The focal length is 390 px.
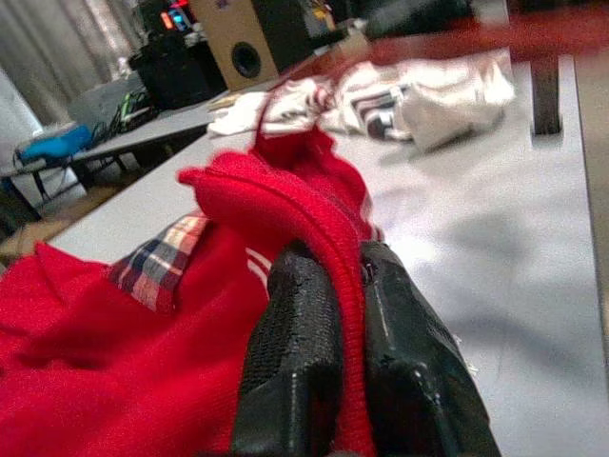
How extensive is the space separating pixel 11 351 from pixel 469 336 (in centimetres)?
29.7

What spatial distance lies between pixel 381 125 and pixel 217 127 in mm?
440

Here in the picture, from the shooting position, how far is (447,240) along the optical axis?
0.274m

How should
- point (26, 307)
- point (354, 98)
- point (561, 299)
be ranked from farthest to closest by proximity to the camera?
point (354, 98) > point (26, 307) > point (561, 299)

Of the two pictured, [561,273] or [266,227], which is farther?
[561,273]

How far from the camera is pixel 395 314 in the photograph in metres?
0.061

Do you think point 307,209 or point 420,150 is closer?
point 307,209

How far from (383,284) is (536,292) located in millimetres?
186

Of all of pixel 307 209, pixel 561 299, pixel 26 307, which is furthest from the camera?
pixel 26 307

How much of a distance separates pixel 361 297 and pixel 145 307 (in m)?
0.190

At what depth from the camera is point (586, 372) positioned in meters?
0.169

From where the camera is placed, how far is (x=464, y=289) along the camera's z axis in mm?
231

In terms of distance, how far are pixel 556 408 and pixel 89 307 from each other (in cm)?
25.0

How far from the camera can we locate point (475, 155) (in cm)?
36.3

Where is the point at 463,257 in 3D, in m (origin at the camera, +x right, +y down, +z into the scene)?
(0.102, 0.018, 0.254)

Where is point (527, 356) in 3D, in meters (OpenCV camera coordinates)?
(0.105, 0.061, 0.184)

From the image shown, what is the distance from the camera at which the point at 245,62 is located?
1178 millimetres

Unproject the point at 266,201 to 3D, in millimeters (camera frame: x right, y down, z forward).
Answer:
(-9, -6, 84)

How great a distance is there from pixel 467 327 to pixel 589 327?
0.055 m

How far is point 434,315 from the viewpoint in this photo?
0.217ft

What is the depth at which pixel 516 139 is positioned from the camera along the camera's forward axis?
363 millimetres

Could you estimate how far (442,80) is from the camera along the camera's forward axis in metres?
0.499

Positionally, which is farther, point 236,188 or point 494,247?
point 494,247
